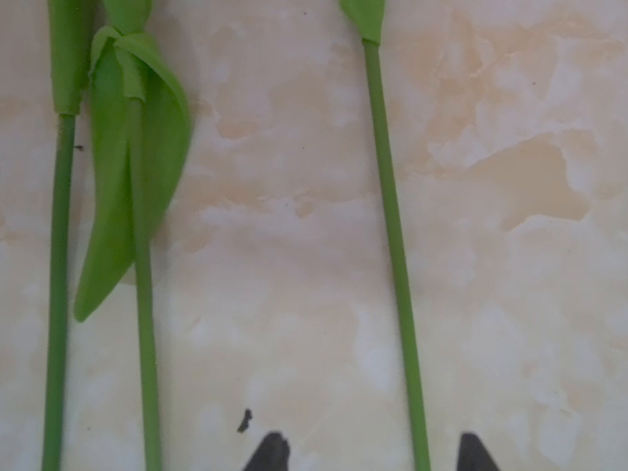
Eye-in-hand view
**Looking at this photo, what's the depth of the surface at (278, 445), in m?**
0.094 metres

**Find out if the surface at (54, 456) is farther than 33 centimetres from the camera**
No

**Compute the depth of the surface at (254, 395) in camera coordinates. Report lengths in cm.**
16.2 centimetres

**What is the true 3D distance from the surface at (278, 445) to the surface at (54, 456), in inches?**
4.3 inches

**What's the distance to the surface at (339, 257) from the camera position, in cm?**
16.0 centimetres

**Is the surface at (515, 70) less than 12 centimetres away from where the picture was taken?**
No

